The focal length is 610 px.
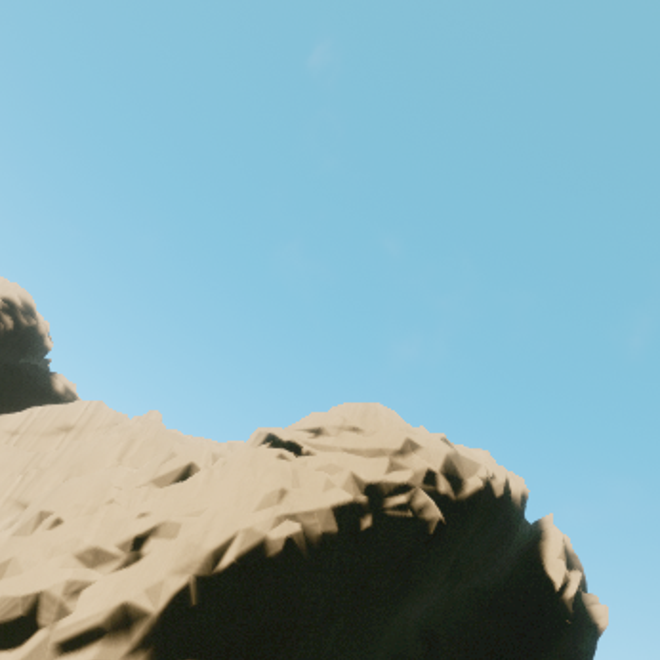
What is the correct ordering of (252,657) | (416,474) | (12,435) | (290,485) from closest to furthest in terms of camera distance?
(252,657) → (290,485) → (416,474) → (12,435)

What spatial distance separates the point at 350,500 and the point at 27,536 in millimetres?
9286

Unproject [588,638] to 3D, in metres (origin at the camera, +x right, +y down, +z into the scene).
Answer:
(8.63, 10.55, 21.48)

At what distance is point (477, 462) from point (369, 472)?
457 cm

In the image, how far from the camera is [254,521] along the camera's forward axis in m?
14.9

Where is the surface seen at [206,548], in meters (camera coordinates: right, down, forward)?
(-3.03, 5.36, 14.46)

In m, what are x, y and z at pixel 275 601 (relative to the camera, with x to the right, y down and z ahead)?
(-1.36, 6.58, 14.44)

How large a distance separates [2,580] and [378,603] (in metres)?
10.2

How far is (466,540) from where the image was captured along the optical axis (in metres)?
20.5

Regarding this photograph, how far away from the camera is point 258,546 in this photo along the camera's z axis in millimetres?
14587

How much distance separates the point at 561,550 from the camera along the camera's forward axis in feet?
72.5

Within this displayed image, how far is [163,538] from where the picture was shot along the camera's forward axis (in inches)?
606

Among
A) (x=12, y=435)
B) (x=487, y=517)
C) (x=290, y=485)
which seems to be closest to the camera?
(x=290, y=485)

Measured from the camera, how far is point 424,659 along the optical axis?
59.9 ft

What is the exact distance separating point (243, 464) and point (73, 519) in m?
5.07

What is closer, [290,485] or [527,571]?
[290,485]

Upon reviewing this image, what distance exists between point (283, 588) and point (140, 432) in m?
16.0

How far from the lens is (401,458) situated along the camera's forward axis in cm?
1917

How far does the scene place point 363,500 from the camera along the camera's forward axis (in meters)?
17.7

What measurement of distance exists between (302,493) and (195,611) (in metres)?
4.08

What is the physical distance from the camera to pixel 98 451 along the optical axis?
2733 centimetres

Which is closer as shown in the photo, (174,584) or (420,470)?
(174,584)
